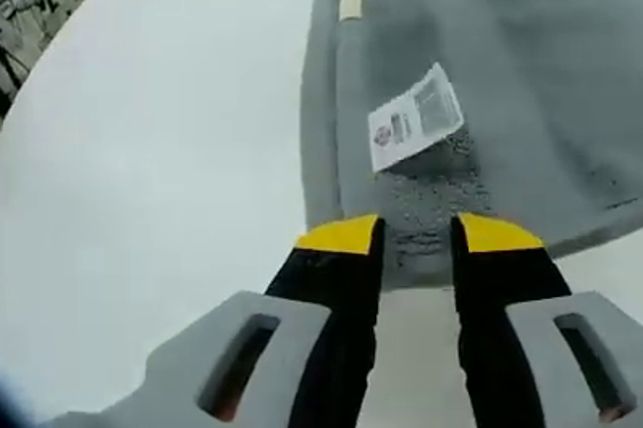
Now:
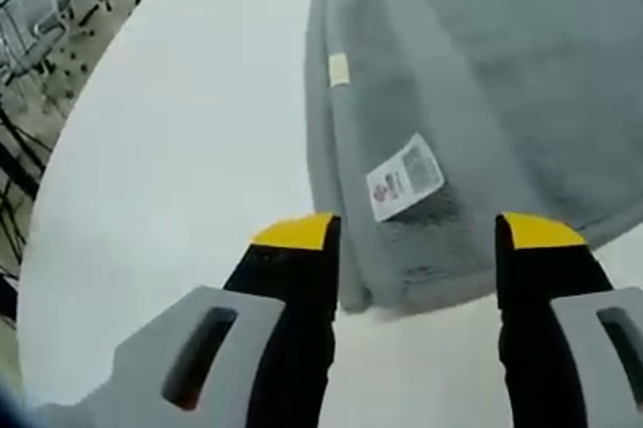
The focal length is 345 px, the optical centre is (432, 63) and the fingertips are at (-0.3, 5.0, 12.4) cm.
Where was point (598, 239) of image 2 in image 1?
[634, 221]
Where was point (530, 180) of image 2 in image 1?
[555, 146]
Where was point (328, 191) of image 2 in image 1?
[322, 130]
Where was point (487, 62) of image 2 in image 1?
[513, 22]
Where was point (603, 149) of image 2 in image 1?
[632, 126]
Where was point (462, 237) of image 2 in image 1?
[478, 200]
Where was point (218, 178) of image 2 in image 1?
[203, 108]
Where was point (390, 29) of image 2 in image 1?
out of view
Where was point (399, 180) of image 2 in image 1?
[408, 121]
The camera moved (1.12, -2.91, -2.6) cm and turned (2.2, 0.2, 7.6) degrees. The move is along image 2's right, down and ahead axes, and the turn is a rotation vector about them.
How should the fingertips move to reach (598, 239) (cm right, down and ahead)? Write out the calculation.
Same point in image 1: (634, 221)
Lens distortion: too large to triangulate
Estimated depth ≈ 15.3 cm
Right of the camera ≈ 9.0 cm
Down from the camera ≈ 9.6 cm
From the fingertips = (right, down, depth) − fingertips = (9.0, 9.6, 15.3) − (-0.3, 5.0, 12.4) = (9.3, 4.6, 2.9) cm
Between the fingers? no
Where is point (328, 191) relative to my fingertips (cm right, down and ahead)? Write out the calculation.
Same point in image 1: (322, 130)
Lens distortion: too large to triangulate
Estimated depth ≈ 19.0 cm
Right of the camera ≈ -6.2 cm
Down from the camera ≈ 7.7 cm
From the fingertips = (right, down, depth) − fingertips = (-6.2, 7.7, 19.0) − (-0.3, 5.0, 12.4) = (-5.9, 2.7, 6.6) cm
Between the fingers? no
